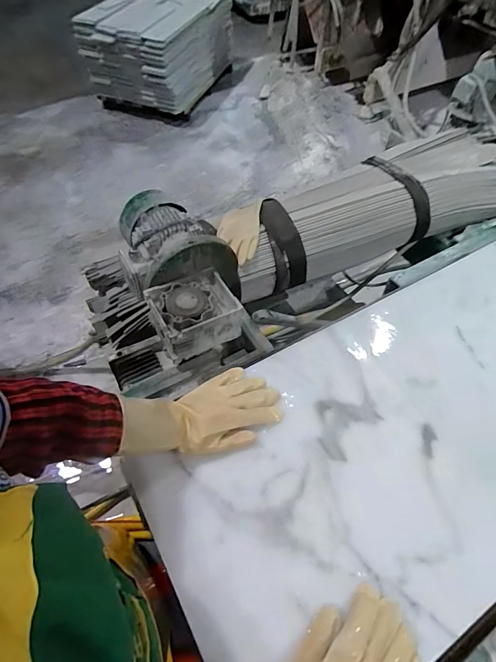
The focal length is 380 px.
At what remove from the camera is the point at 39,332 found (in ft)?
5.137

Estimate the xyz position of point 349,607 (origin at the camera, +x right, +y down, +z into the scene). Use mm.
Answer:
(125, 343, 471)

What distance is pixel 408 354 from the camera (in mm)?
693

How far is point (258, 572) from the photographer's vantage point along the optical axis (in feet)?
1.644

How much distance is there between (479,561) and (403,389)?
25.8cm

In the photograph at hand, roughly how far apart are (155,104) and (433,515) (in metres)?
2.699

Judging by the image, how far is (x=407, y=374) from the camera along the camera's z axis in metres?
0.675

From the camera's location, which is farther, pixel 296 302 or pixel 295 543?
pixel 296 302

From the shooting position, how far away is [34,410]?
355mm

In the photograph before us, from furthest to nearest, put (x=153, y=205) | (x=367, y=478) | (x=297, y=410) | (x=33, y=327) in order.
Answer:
1. (x=33, y=327)
2. (x=153, y=205)
3. (x=297, y=410)
4. (x=367, y=478)

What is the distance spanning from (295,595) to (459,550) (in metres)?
0.238

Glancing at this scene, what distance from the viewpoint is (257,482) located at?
56.8 cm

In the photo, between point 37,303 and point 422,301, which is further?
point 37,303

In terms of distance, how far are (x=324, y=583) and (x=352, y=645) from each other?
0.230 ft

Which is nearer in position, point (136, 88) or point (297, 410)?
point (297, 410)

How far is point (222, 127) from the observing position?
8.395 feet

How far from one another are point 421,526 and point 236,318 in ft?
1.402

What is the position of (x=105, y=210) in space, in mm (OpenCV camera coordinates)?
(-745, -631, 1990)

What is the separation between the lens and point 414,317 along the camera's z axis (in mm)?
733

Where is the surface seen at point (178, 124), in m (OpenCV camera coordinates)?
(-0.457, -1.357, 2.505)

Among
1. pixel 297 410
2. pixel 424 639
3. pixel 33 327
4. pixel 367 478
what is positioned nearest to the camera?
pixel 424 639

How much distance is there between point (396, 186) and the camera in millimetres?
1035

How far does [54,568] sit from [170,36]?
261.2cm
